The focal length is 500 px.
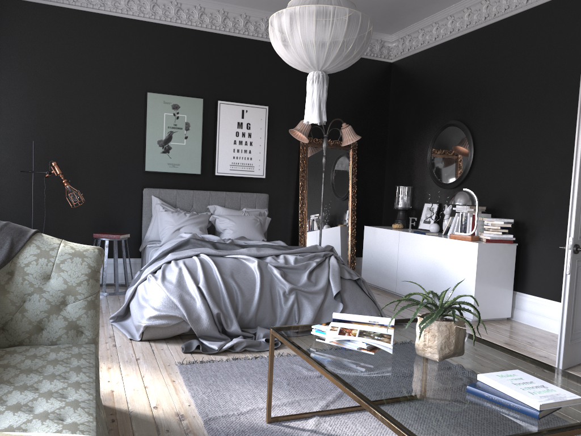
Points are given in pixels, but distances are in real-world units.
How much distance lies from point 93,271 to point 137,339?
160 centimetres

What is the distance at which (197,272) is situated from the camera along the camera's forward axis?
4.56 meters

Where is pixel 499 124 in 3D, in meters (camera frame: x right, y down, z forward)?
(2.51, -1.25, 6.05)

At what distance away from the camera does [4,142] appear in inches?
245

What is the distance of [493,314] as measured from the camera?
5601mm

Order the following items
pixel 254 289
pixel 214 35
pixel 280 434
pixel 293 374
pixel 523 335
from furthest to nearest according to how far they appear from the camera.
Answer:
pixel 214 35 → pixel 523 335 → pixel 254 289 → pixel 293 374 → pixel 280 434

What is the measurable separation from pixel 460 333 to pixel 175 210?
16.3 ft

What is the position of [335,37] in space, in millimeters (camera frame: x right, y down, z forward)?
(306, -1307, 3457)

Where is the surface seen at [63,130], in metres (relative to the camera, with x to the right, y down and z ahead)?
(-2.92, -1.25, 6.46)

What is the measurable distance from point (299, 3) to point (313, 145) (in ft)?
13.9

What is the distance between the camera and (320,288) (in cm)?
480

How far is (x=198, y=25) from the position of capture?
6968 mm

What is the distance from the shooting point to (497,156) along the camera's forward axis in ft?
19.9

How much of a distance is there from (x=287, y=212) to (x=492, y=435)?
6190mm

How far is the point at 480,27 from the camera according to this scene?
6.36 meters

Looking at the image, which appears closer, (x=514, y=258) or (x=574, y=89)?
(x=574, y=89)

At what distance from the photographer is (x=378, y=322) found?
2588mm

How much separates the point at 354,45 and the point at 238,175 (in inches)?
157

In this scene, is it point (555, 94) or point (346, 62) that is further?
point (555, 94)

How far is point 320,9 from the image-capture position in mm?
3384

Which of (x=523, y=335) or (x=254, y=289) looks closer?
(x=254, y=289)

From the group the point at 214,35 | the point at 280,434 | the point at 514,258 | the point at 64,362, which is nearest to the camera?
the point at 64,362

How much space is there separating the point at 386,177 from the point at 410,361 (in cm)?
620
